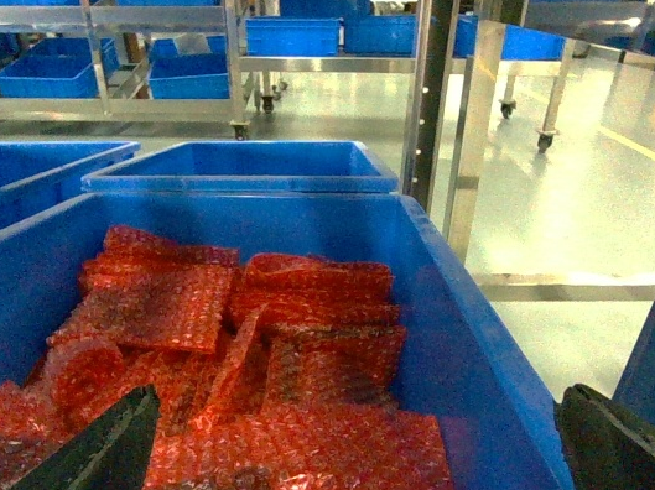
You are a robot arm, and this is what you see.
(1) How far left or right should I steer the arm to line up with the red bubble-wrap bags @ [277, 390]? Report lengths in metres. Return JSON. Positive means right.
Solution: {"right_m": -0.034}
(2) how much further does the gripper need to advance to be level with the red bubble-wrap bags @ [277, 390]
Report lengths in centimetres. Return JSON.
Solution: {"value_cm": 18.7}
